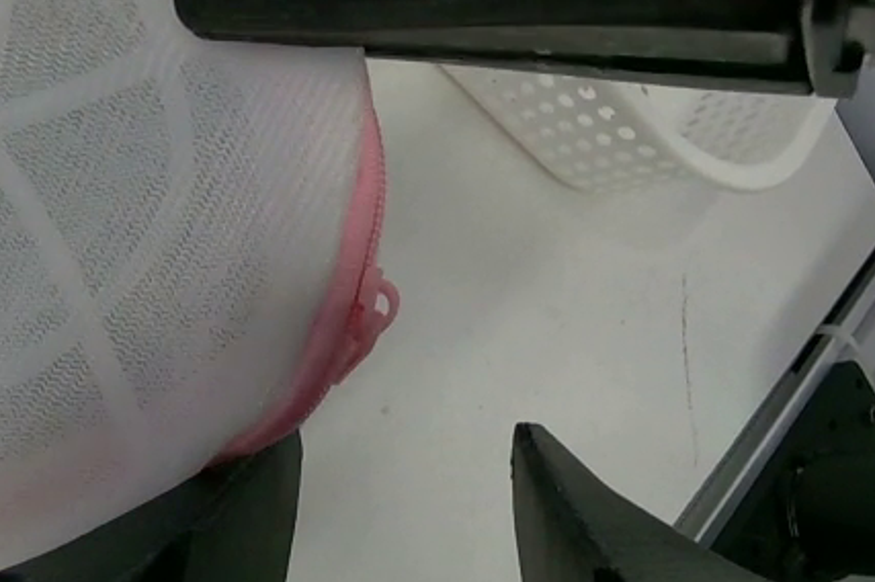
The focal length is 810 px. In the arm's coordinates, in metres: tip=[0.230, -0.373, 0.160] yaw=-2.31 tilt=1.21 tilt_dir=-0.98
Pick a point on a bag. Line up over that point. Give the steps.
Bag: at (80, 228)
Where the gripper would land: (184, 487)
Gap right in the picture ≈ -0.061 m
Gap up in the picture ≈ 0.021 m
Picture right, in the arm's axes = (cos(yaw), sin(yaw)) = (cos(-2.31), sin(-2.31)) = (-0.674, -0.739)
Picture up, in the arm's axes = (-sin(yaw), cos(yaw)) = (0.739, -0.674)
Move = gap right × picture right + gap up × picture up = -0.061 × (-0.674, -0.739) + 0.021 × (0.739, -0.674) = (0.057, 0.031) m
Goal = tip + move = (0.230, -0.373) + (0.057, 0.031) = (0.287, -0.342) m
Length of the move = √(0.057² + 0.031²) = 0.065 m
Lined up to begin with (within 0.02 m)? 0.065 ≥ 0.02, so no
